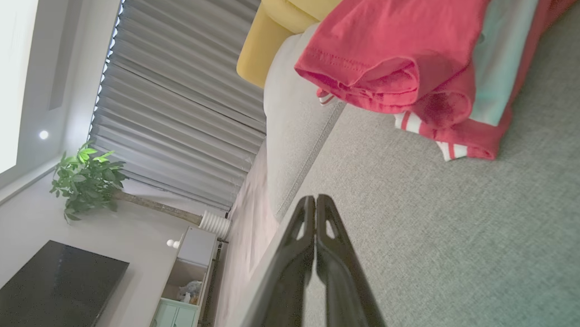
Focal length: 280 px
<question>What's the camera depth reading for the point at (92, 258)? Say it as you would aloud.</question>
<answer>Eight feet</answer>
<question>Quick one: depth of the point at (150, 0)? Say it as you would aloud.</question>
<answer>Ten feet</answer>
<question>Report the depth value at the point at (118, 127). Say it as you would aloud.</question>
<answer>Twelve feet</answer>
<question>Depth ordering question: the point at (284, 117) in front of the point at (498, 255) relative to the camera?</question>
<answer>Nope</answer>
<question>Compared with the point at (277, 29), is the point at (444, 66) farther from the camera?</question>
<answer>Nope</answer>
